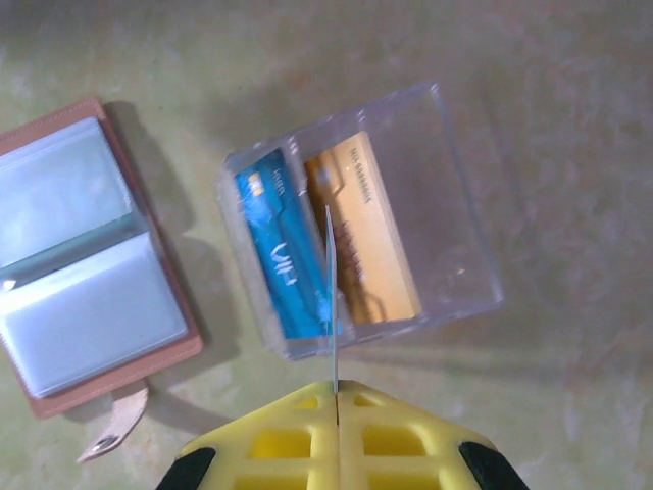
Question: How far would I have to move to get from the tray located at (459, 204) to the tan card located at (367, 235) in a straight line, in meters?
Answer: It's about 0.080 m.

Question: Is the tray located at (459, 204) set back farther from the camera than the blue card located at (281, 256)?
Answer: Yes

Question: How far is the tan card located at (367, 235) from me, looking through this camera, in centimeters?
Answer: I'd say 18.4 cm.

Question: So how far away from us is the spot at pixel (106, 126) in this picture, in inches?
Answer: I'd say 9.0 in.

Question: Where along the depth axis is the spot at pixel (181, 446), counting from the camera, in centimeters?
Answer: Around 23.2 cm.

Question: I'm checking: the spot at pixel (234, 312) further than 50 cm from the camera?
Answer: No

